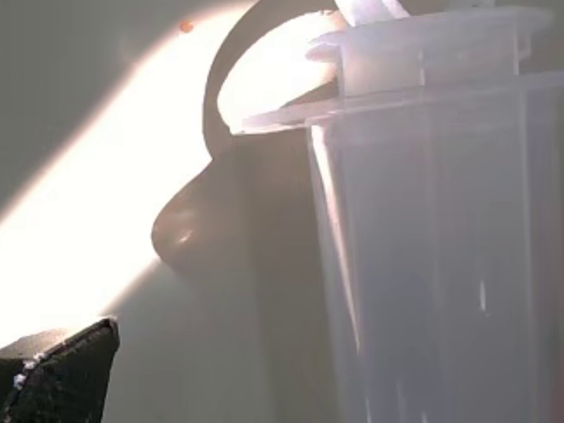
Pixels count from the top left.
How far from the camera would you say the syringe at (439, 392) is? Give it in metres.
About 0.107 metres
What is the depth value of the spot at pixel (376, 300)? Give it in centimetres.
About 10.7 centimetres
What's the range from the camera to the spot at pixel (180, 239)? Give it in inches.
About 5.3 inches
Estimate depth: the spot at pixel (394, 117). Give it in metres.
About 0.099 metres
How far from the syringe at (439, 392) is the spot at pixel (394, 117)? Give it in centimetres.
About 4.4 centimetres
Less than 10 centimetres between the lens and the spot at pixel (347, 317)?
No
